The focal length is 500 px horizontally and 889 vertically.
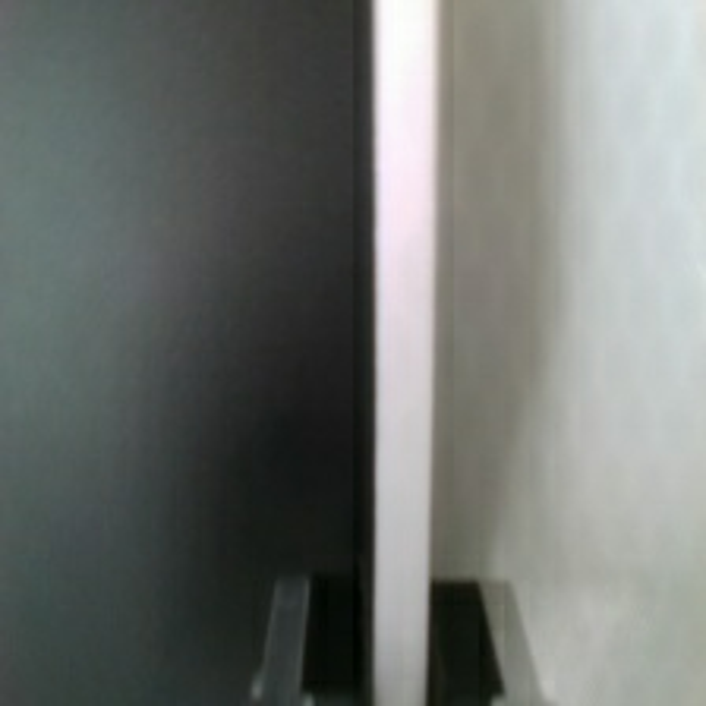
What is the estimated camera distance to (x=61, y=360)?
0.325 feet

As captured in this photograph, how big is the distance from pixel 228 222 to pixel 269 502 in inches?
1.26

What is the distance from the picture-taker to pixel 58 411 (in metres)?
0.100

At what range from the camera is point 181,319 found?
9.6 centimetres

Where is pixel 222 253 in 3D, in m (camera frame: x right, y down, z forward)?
(-0.026, -0.010, 0.094)

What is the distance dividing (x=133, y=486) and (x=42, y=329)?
2.5 cm

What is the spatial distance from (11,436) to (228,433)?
0.147 ft

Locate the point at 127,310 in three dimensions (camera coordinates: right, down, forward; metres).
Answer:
(-0.045, -0.004, 0.097)

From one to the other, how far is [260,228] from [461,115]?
0.129ft

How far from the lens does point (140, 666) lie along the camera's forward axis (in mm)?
105

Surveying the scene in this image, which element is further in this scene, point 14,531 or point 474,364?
point 14,531

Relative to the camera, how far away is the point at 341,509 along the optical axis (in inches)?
3.88

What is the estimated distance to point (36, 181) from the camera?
0.311ft

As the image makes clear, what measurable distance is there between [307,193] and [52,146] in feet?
0.159

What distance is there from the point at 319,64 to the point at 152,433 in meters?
0.052

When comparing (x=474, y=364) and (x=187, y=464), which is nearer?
(x=474, y=364)

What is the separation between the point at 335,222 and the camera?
0.092 m

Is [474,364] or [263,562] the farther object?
[263,562]

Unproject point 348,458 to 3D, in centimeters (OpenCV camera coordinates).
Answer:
(-0.2, 1.2, 9.7)

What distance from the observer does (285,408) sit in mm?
97

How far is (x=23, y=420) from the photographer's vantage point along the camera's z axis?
0.330 feet
